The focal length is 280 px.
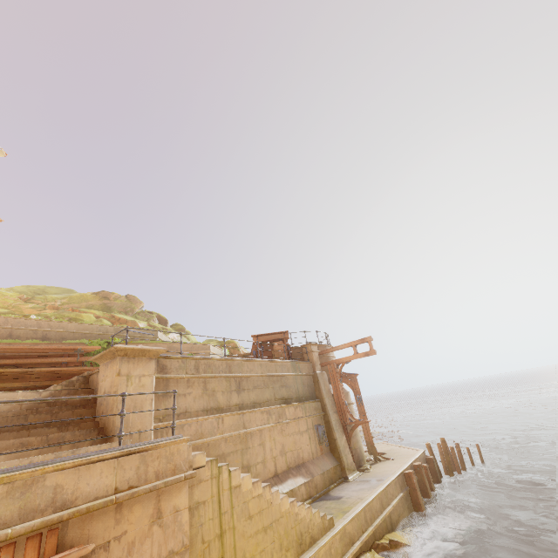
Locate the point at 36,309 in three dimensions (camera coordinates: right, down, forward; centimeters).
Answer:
(-2055, 262, 2361)

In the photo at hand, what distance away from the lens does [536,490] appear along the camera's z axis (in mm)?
15203

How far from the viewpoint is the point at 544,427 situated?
30031 mm

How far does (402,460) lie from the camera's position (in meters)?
15.8

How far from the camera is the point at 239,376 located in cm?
1177

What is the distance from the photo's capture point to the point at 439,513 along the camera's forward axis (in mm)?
14391

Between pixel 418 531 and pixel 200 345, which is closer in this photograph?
pixel 418 531

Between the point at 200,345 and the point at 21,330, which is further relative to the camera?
the point at 200,345

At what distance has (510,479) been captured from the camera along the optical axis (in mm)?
17406

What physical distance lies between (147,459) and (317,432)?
10801mm

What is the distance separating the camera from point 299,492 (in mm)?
11289

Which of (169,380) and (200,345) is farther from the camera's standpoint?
(200,345)

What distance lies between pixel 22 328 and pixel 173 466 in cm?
1402

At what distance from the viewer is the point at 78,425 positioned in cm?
723

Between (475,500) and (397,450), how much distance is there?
14.8ft

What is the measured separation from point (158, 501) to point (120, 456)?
46.6 inches

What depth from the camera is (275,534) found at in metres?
7.15

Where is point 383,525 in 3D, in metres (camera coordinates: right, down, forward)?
(4.02, 9.50, 10.77)

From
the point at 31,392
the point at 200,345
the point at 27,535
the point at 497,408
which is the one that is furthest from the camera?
the point at 497,408

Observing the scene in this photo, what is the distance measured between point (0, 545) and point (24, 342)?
1340 centimetres

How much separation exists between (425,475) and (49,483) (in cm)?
1766

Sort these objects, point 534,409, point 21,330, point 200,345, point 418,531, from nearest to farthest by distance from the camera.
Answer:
point 418,531
point 21,330
point 200,345
point 534,409

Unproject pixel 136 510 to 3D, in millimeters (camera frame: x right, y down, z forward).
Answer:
(-2573, 4178, 5035)
